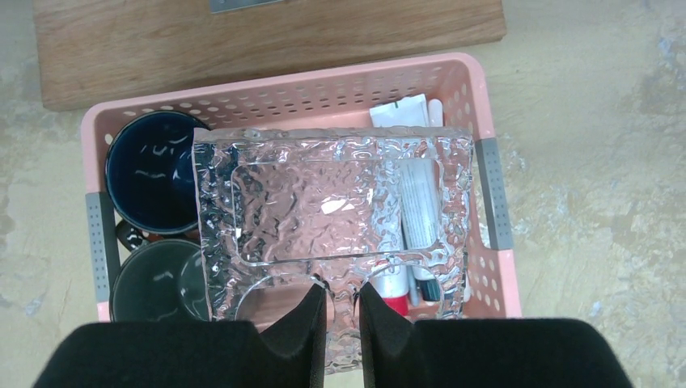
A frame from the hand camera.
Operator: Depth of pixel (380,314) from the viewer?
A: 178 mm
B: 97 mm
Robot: B
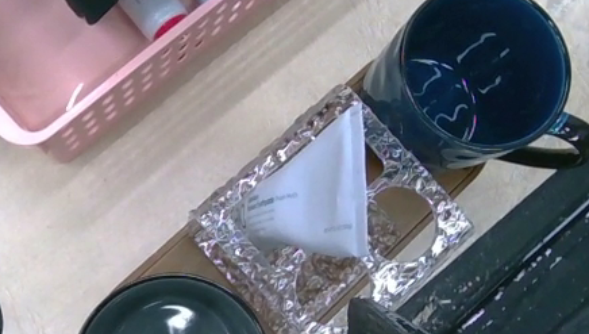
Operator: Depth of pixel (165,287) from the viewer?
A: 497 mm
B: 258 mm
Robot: B
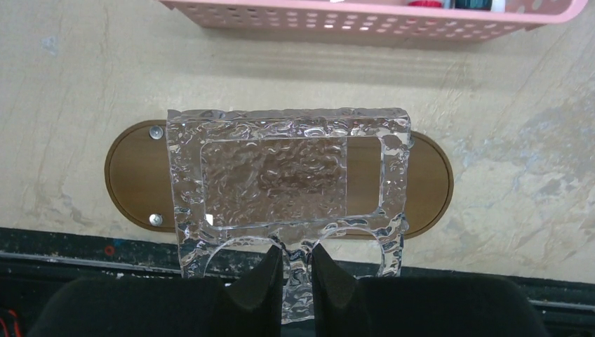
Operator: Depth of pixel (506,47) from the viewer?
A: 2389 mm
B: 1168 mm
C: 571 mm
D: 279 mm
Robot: D
